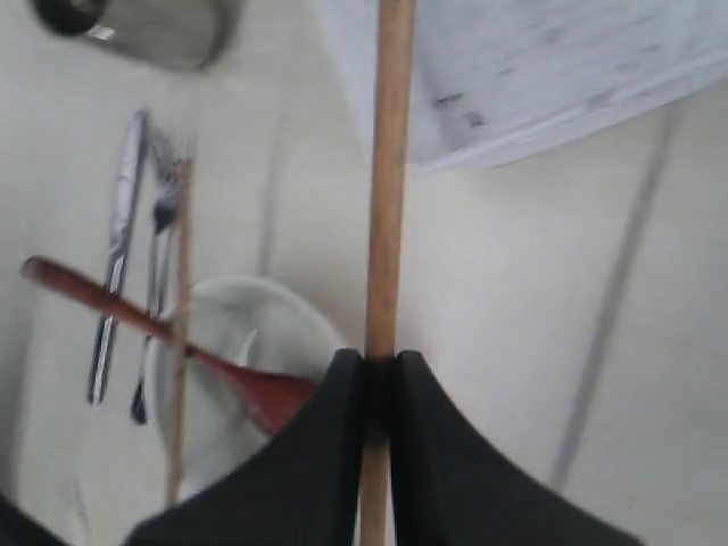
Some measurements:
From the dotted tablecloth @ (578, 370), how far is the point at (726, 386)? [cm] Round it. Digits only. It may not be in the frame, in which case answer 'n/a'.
n/a
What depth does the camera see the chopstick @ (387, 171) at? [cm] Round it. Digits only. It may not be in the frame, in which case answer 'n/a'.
10
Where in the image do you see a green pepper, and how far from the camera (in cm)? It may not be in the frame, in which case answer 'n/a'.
n/a
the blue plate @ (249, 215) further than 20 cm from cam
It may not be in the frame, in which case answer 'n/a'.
n/a
